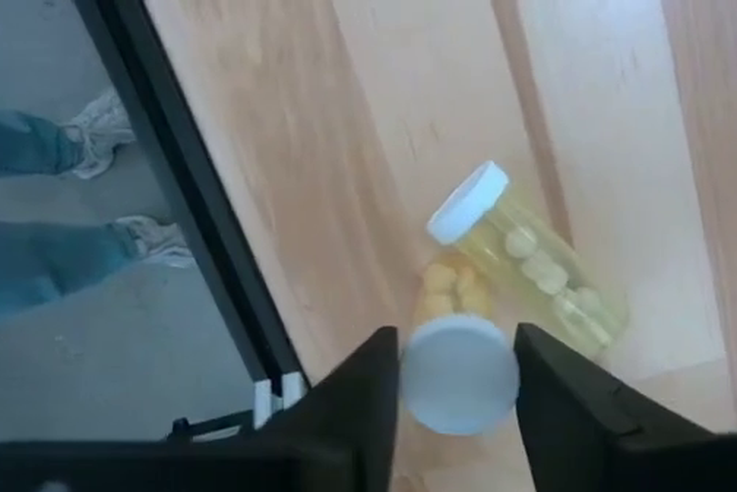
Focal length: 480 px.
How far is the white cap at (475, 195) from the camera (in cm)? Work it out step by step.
Physical size: about 2.6 cm
Edges: (434, 237), (501, 170)
Size in pixels = sqrt((501 - 434)^2 + (237 - 170)^2) = 95 px
Depth = focal length * physical size / size in pixels = 480 * 2.6 / 95 = 13.1 cm
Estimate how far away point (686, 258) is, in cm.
15.0
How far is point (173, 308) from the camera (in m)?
1.076
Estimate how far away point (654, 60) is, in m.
0.134
